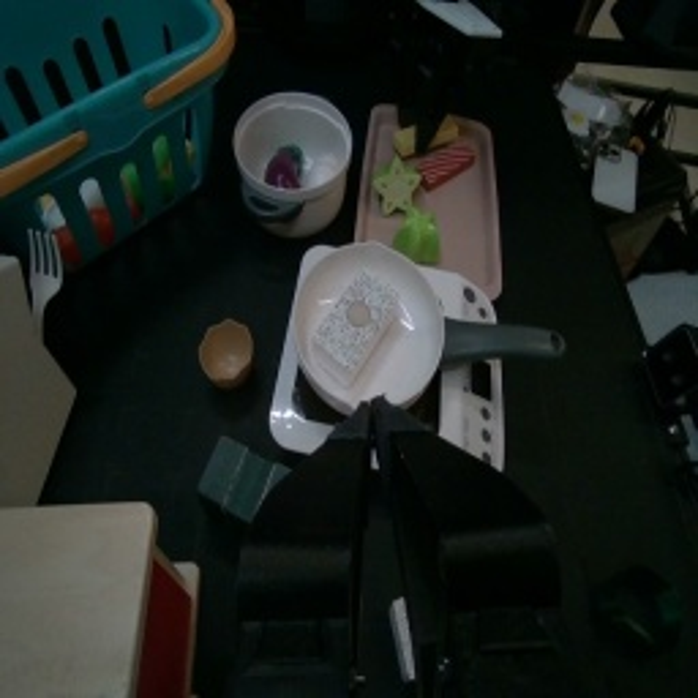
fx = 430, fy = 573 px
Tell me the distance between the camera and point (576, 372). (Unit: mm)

398 mm

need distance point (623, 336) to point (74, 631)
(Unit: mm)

467 mm

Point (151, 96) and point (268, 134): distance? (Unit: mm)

145 mm

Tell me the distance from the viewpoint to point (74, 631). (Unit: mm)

184 mm

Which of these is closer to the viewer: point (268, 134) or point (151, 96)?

point (151, 96)

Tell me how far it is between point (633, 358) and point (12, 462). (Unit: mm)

526 mm

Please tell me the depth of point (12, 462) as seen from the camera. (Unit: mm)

295 mm

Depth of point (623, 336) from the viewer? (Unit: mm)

420 mm

